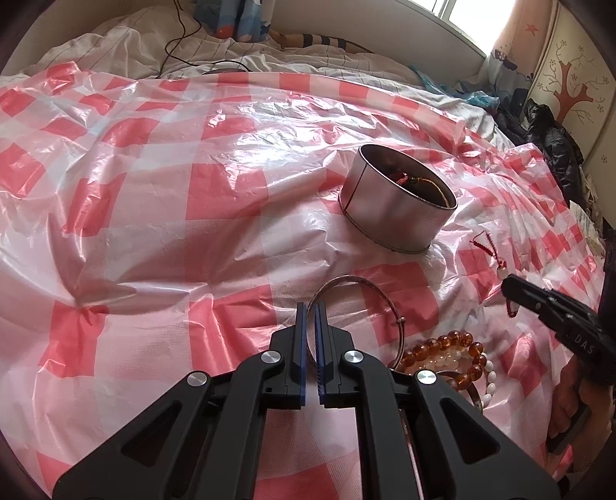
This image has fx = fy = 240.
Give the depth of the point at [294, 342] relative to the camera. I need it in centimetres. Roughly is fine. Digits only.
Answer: 9
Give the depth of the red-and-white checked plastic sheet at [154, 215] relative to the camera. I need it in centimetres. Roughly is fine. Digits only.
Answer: 13
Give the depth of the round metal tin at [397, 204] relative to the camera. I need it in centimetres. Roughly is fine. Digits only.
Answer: 16
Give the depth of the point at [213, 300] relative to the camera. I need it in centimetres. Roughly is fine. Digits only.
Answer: 13
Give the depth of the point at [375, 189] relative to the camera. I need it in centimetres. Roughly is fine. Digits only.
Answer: 16
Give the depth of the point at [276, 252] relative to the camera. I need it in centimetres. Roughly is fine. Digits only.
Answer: 16
